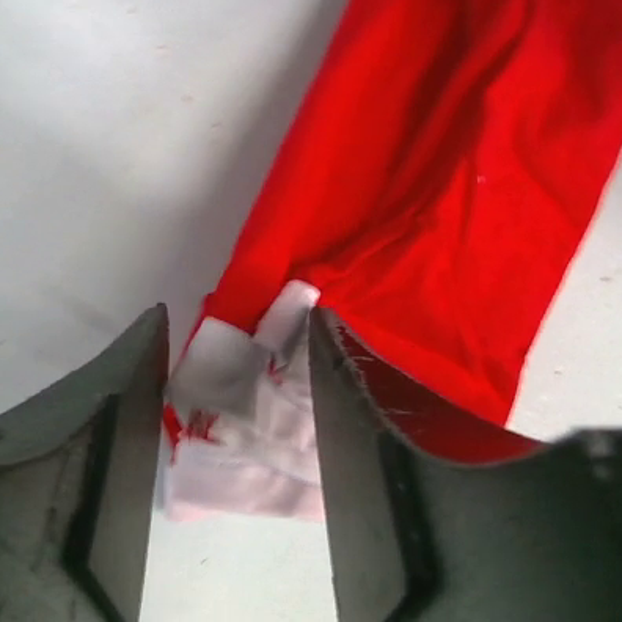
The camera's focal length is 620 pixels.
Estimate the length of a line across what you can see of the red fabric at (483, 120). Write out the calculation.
True size: about 9.2 cm
Edges: (328, 52), (607, 175)
Apparent size = sqrt((607 - 328)^2 + (175 - 52)^2) = 305 px
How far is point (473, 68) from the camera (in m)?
0.169
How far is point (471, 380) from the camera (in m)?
0.170
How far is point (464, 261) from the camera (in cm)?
16.4
